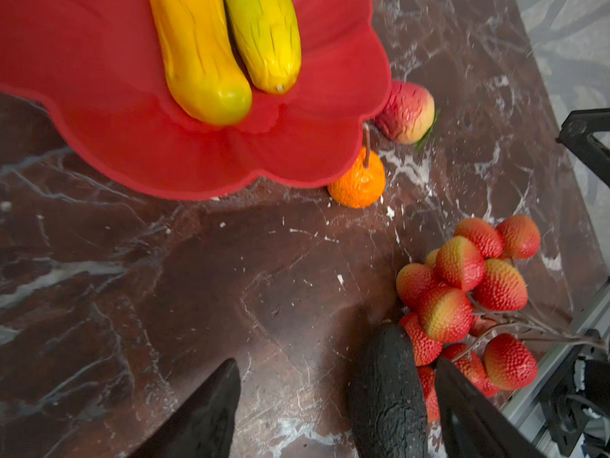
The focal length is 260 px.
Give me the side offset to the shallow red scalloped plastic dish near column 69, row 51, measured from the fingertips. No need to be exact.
Left 14 cm
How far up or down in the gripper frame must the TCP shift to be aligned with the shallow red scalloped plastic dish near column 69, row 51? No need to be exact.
Up 10 cm
